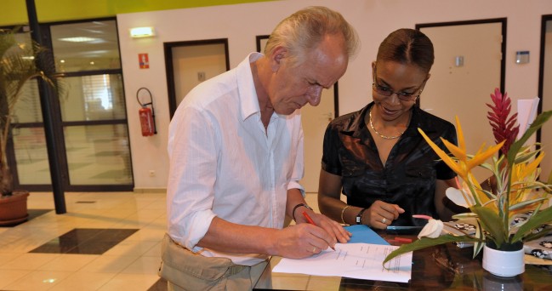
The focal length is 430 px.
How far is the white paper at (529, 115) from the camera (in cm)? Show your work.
Edge pixels: (518, 99), (519, 138)
True span ≈ 9.9 cm
Span in pixels = √((519 − 518)² + (138 − 99)²) = 39 px
Depth = focal length × true span / span in pixels = 430 × 9.9 / 39 = 109.2 cm
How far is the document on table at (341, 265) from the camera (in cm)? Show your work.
Edge pixels: (279, 260), (411, 270)
True span ≈ 37.1 cm
Span in pixels = √((411 − 279)² + (270 − 260)²) = 132 px
Depth = focal length × true span / span in pixels = 430 × 37.1 / 132 = 120.9 cm
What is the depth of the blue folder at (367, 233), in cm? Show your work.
Edge pixels: (348, 242), (390, 245)
True span ≈ 14.4 cm
Span in pixels = √((390 − 348)² + (245 − 242)²) = 42 px
Depth = focal length × true span / span in pixels = 430 × 14.4 / 42 = 147.4 cm
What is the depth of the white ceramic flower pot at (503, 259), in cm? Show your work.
Edge pixels: (482, 261), (524, 261)
True span ≈ 11.1 cm
Span in pixels = 524 − 482 = 42 px
Depth = focal length × true span / span in pixels = 430 × 11.1 / 42 = 113.6 cm
